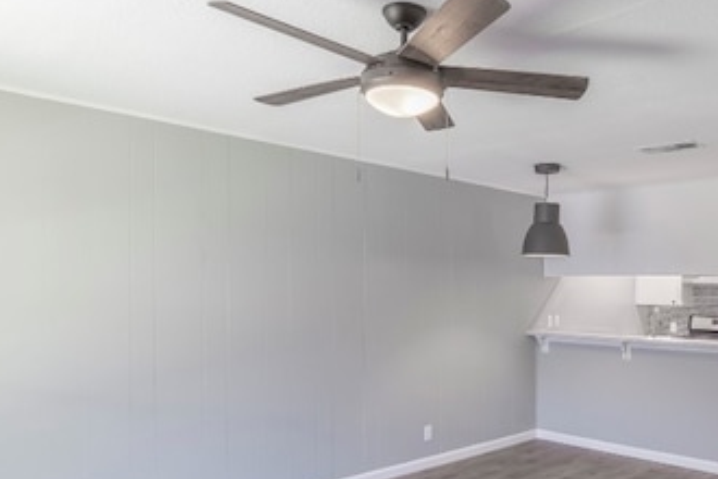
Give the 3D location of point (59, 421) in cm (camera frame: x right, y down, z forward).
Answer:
(-150, 96, 352)

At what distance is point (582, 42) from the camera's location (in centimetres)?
240

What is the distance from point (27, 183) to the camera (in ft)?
11.6

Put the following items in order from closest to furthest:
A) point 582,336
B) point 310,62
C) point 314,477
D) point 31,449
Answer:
1. point 310,62
2. point 31,449
3. point 314,477
4. point 582,336

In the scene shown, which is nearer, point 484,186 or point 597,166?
point 597,166

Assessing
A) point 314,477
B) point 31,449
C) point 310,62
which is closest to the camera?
point 310,62

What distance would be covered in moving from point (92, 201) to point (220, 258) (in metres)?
0.76

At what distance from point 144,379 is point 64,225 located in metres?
0.94

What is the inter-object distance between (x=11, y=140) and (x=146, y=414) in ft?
5.23

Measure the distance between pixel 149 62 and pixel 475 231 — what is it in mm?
3258

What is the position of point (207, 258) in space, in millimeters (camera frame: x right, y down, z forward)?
(-882, 126, 4044)

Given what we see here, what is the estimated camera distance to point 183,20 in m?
2.54

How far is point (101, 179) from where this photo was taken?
12.3 ft

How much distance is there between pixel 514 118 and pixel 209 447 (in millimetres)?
2704

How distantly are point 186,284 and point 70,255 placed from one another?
0.61m

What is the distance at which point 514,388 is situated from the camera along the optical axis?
5.73 m

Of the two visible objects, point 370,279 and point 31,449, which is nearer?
point 31,449

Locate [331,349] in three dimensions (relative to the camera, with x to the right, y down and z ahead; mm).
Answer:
(-164, 795, 4515)

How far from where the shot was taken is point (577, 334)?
219 inches

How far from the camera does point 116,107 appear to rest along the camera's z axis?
3.77 m

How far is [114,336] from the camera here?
3.71 meters

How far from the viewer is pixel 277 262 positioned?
4309 millimetres
